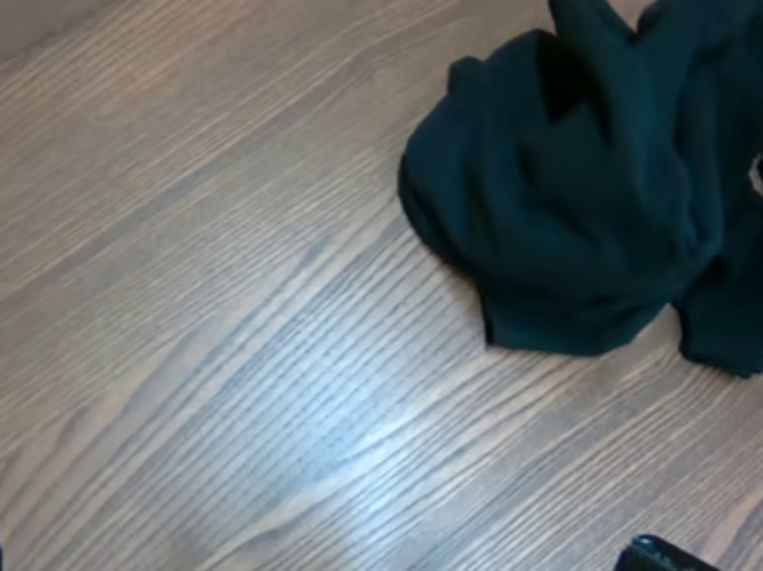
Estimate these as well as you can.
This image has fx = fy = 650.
the dark cloth @ (577, 193) approach depth from fingertips	11.9in
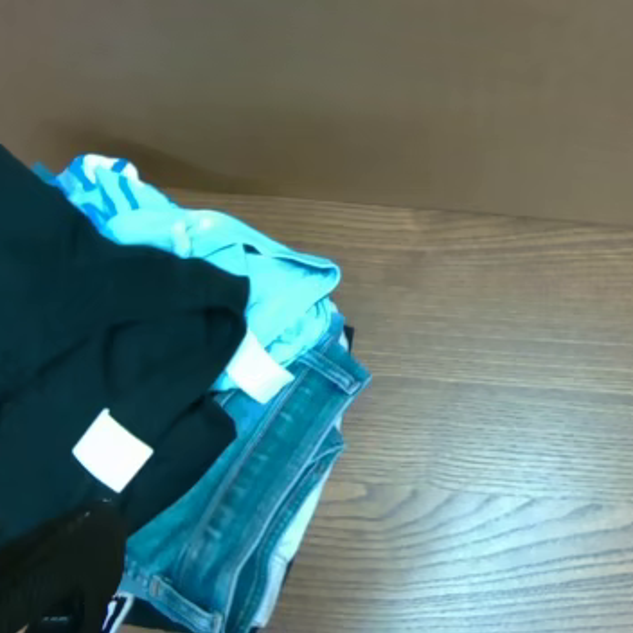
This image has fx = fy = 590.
the dark cloth @ (18, 324) approach depth from fingertips	8.2in
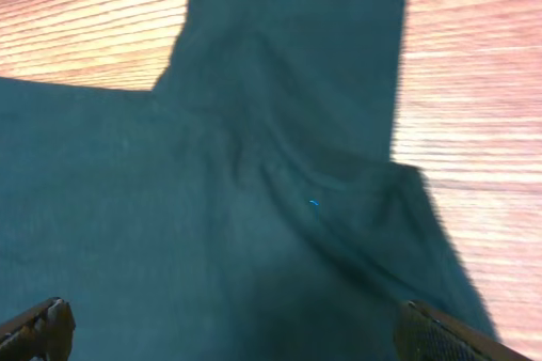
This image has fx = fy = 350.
the dark cloth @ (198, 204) approach depth from fingertips	5.7in
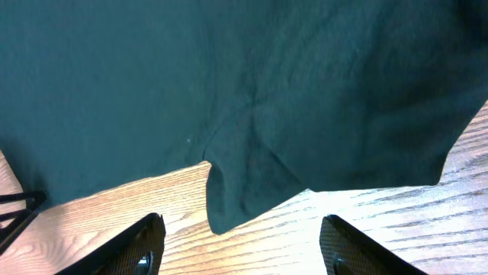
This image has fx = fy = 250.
the dark cloth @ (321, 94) approach depth from fingertips	3.4in
